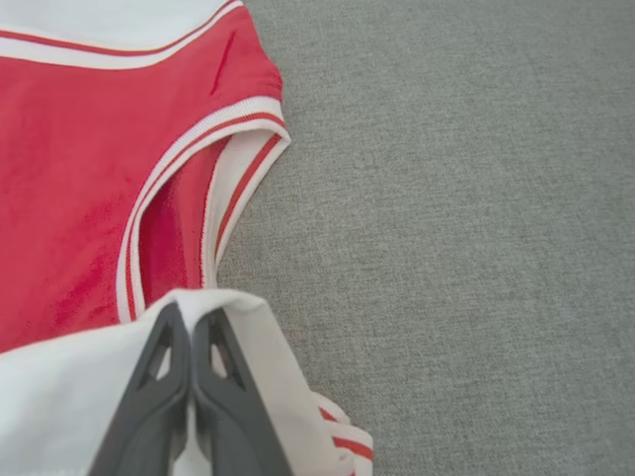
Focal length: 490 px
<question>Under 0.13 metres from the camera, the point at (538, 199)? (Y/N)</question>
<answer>N</answer>
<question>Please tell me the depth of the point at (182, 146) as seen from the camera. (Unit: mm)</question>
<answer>Depth: 195 millimetres.</answer>
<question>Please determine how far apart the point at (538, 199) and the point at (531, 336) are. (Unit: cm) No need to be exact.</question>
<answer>It comes to 6 centimetres.</answer>
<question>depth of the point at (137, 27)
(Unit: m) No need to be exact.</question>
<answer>I'd estimate 0.24 metres.</answer>
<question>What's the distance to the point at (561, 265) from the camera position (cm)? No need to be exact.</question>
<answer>Its depth is about 20 centimetres.</answer>
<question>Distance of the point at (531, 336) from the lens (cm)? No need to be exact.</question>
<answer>That's 19 centimetres.</answer>
